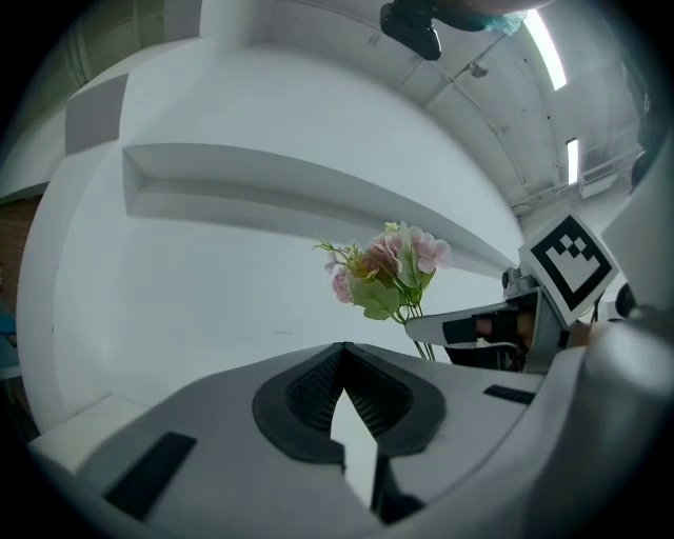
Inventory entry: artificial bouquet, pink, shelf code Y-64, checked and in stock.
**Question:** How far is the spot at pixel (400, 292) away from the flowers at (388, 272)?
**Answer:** About 0.026m apart.

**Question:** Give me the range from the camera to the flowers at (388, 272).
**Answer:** Close to 0.156m.

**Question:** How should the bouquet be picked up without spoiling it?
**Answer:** Grip it gently by the stems

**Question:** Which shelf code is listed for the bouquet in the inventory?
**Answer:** The bouquet's shelf code is Y-64.

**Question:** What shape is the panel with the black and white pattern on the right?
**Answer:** Square, tilted on its corner

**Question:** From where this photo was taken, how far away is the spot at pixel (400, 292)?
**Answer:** Looks like 0.157m.

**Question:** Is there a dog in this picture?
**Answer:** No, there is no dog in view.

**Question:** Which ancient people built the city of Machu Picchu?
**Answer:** The Inca built Machu Picchu in the fifteenth century.

